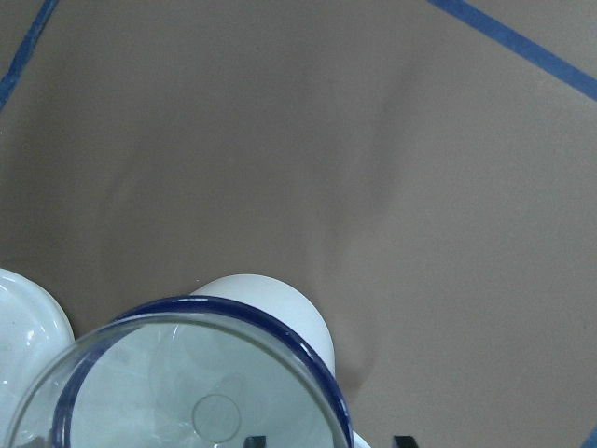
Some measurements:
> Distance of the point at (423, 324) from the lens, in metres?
about 0.243 metres
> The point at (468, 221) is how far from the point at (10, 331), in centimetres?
about 26.2 centimetres
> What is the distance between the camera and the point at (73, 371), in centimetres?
about 16.3 centimetres
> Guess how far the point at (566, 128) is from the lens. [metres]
about 0.233 metres
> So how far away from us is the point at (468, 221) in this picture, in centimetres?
about 23.9 centimetres
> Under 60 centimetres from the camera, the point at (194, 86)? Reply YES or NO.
YES
